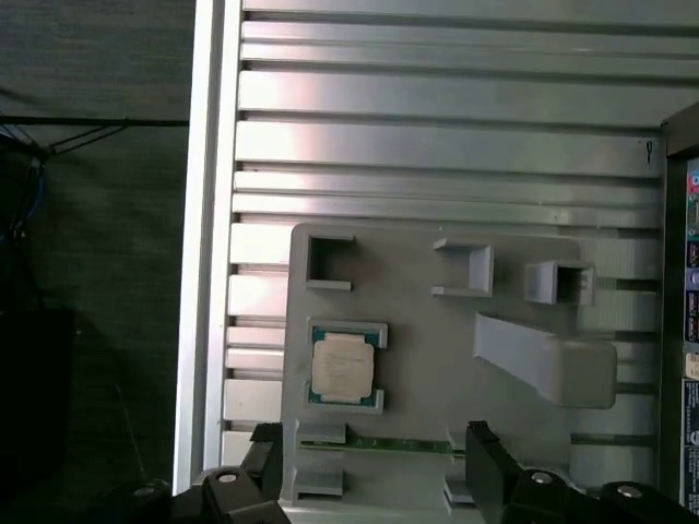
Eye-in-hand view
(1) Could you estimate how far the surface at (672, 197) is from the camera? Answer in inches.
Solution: 12.4 in or so.
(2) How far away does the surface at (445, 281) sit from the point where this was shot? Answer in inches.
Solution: Close to 12.8 in.
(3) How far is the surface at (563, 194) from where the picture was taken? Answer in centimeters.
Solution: It's about 33.3 cm away.
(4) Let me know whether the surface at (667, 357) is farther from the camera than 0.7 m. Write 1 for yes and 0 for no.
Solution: 0
